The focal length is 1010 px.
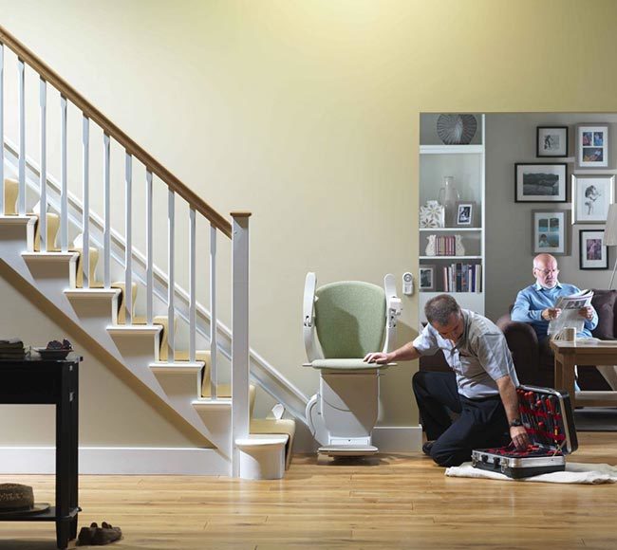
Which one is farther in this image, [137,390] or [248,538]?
[137,390]

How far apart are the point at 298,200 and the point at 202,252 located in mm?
661

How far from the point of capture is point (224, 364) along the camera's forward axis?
6.07 meters

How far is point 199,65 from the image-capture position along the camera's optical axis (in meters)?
6.08

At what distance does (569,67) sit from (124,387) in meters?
3.21

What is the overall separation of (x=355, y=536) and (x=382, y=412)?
2117 millimetres

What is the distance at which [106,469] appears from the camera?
5.30m

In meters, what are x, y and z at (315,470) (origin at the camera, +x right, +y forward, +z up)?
(0.04, 5.39, -1.05)

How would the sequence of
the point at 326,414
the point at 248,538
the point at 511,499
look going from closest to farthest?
the point at 248,538 < the point at 511,499 < the point at 326,414

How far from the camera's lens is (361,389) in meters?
5.70

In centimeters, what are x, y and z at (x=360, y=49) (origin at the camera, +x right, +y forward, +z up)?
(31, 606, 136)

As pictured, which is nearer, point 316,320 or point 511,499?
point 511,499

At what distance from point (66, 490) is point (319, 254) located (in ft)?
8.79

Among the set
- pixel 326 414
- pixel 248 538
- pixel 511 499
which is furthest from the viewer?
pixel 326 414

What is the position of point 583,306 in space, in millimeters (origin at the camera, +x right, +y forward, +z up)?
(1800, 6586, -208)

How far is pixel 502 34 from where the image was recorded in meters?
6.03

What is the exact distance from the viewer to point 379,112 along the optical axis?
607 cm

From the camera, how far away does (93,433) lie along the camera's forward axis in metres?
5.31

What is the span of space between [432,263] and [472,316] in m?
3.93

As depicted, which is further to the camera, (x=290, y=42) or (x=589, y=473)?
(x=290, y=42)

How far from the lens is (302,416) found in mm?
6055

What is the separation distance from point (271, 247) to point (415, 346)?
111cm

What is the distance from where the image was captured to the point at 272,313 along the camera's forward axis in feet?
20.0
